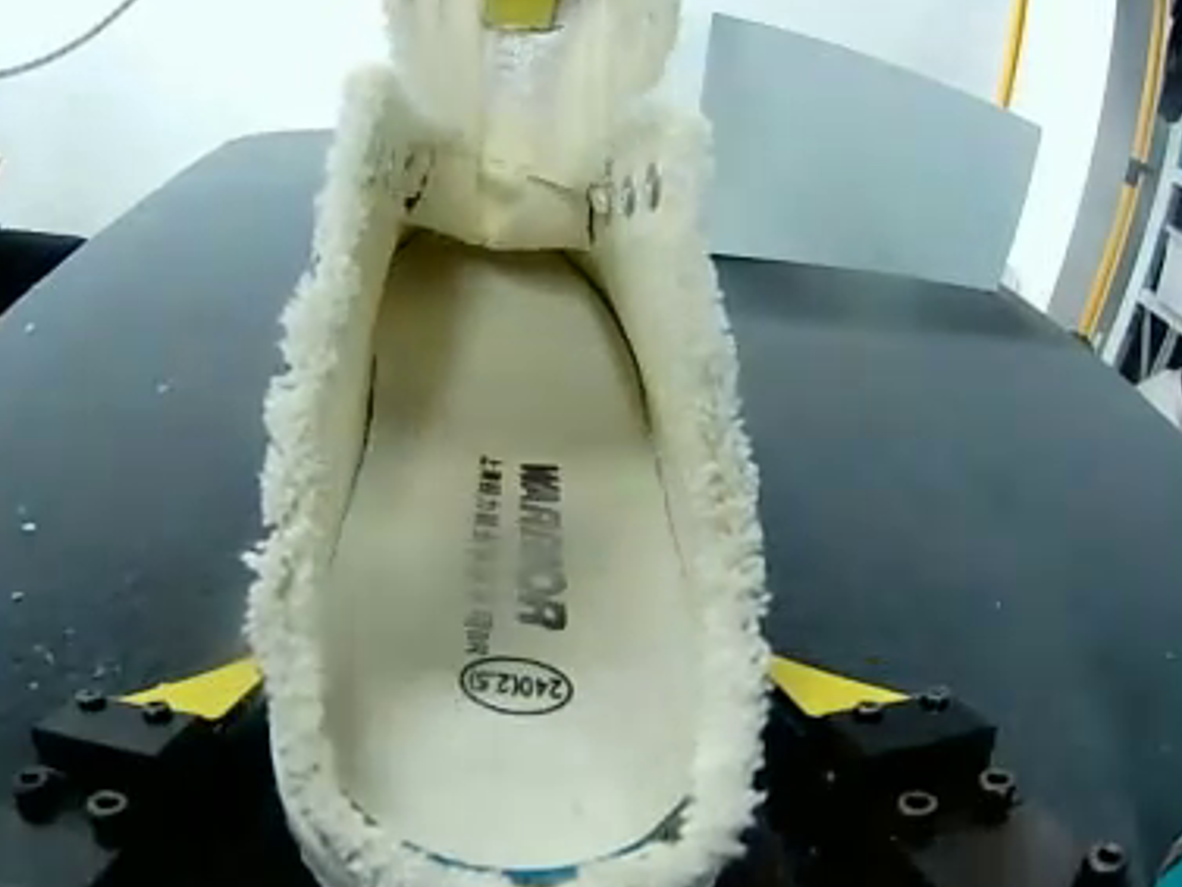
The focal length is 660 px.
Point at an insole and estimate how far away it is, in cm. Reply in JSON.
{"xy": [509, 666], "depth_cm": 9.5}
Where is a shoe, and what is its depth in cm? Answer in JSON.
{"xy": [509, 562], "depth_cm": 11.3}
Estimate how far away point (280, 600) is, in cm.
7.6
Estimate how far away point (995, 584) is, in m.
0.155
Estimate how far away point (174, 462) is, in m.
0.171
